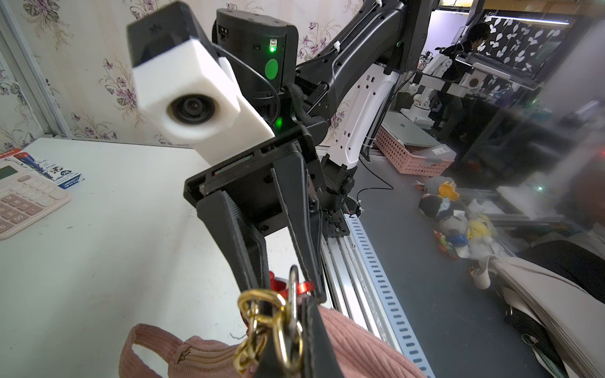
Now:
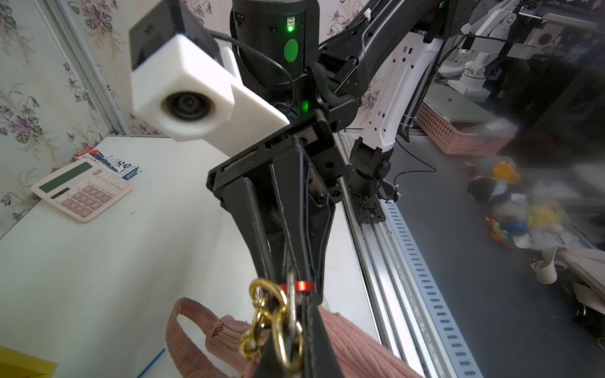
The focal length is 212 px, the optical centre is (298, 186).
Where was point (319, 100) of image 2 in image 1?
[293, 118]
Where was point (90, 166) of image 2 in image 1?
[14, 171]
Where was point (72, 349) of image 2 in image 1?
out of view
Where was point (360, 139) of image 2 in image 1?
[327, 156]
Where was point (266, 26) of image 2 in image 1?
[245, 42]
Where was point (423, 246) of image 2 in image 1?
[383, 258]
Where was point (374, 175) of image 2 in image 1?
[340, 191]
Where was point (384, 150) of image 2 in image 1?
[349, 167]
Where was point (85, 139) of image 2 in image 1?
[10, 139]
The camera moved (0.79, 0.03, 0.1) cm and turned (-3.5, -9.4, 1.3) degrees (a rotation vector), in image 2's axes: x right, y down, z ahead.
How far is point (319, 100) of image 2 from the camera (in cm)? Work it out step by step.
In image 1: (293, 118)
Lens distortion: small
Without the rotation = (293, 118) rotated by (3.5, 9.4, -1.3) degrees = (327, 102)
Disparity in x = 327 - 319 = 8 px, too small to triangulate
Depth ~ 22.3 cm
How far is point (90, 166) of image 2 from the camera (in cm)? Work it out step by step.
In image 1: (14, 171)
Lens distortion: small
Without the rotation = (14, 171) rotated by (3.5, 9.4, -1.3) degrees = (93, 167)
Disparity in x = 93 - 90 = 3 px, too small to triangulate
Depth ~ 52.4 cm
